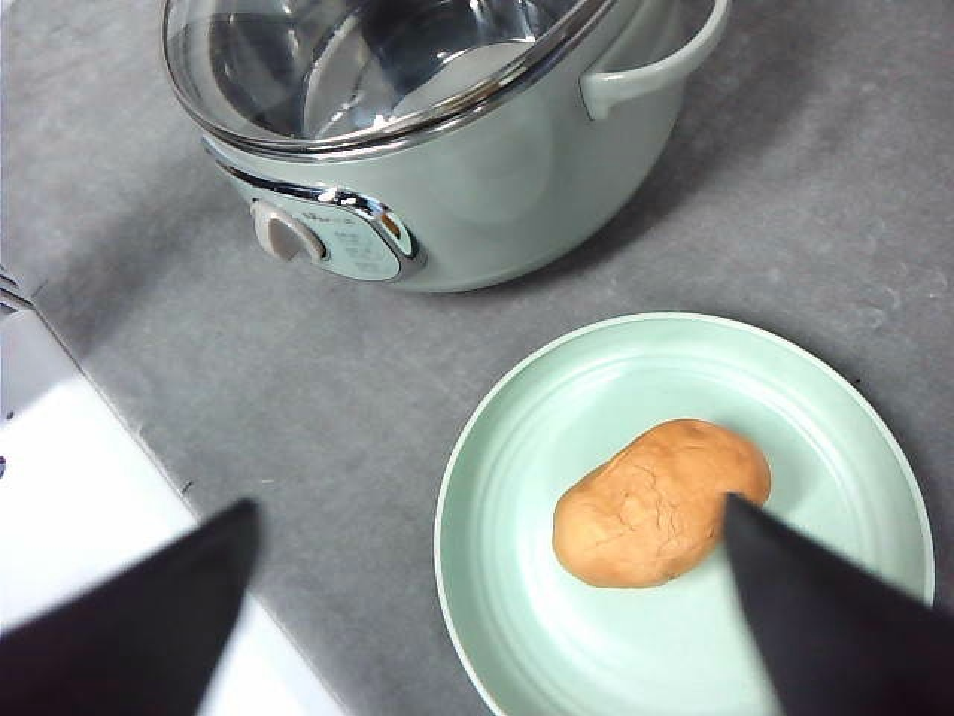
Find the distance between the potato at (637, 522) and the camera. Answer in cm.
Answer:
25.8 cm
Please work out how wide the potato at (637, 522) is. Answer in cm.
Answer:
5.0 cm
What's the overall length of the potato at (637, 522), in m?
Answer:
0.087 m
